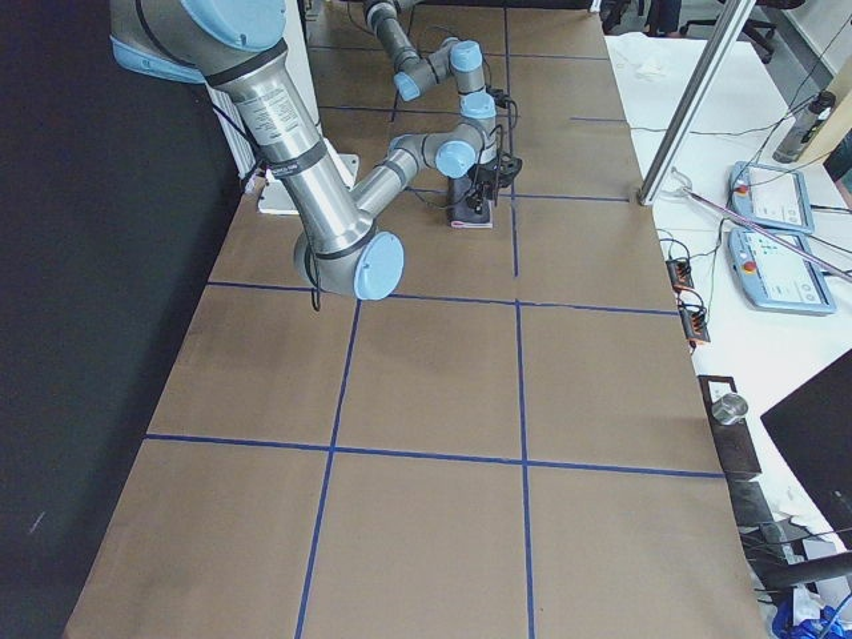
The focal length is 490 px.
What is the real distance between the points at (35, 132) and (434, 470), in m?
0.90
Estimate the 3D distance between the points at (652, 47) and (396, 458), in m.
2.14
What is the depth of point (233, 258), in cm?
131.3
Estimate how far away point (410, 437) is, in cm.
103.5
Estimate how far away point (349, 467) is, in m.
1.00
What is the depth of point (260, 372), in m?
1.12
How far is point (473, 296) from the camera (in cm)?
124.8
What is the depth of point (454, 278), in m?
1.28
